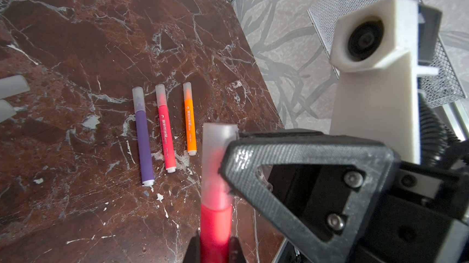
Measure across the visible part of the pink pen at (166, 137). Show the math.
Physical size ≈ 13.5 cm
Edges: (160, 84), (171, 172)
Size in the image = √((171 - 160)² + (172 - 84)²) = 89 px
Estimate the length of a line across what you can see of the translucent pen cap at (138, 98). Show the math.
Physical size ≈ 3.5 cm
Edges: (137, 86), (139, 110)
Size in the image = √((139 - 137)² + (110 - 86)²) = 24 px
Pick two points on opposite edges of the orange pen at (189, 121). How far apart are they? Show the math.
Physical size ≈ 13.4 cm
Edges: (187, 82), (192, 155)
Size in the image = √((192 - 187)² + (155 - 82)²) = 73 px
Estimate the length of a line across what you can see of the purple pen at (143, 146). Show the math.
Physical size ≈ 13.5 cm
Edges: (136, 87), (149, 186)
Size in the image = √((149 - 136)² + (186 - 87)²) = 100 px
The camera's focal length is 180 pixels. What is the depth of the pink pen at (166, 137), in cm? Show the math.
Distance from the camera = focal length · physical size / size in the image = 180 · 13.5 / 89 = 27.3 cm
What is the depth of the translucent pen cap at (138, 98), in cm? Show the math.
Distance from the camera = focal length · physical size / size in the image = 180 · 3.5 / 24 = 26.2 cm
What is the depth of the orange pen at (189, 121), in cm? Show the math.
Distance from the camera = focal length · physical size / size in the image = 180 · 13.4 / 73 = 33.0 cm
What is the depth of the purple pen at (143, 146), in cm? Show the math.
Distance from the camera = focal length · physical size / size in the image = 180 · 13.5 / 100 = 24.3 cm
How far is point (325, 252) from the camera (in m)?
0.087
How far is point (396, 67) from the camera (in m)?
0.099
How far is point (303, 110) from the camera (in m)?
0.664
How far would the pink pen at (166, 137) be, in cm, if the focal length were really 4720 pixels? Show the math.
Distance from the camera = focal length · physical size / size in the image = 4720 · 13.5 / 89 = 716.0 cm
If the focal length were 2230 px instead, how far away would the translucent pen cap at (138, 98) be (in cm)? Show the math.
Distance from the camera = focal length · physical size / size in the image = 2230 · 3.5 / 24 = 325.2 cm
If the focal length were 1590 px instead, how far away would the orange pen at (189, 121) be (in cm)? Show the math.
Distance from the camera = focal length · physical size / size in the image = 1590 · 13.4 / 73 = 291.9 cm
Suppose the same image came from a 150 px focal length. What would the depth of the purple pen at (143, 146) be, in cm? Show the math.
Distance from the camera = focal length · physical size / size in the image = 150 · 13.5 / 100 = 20.2 cm
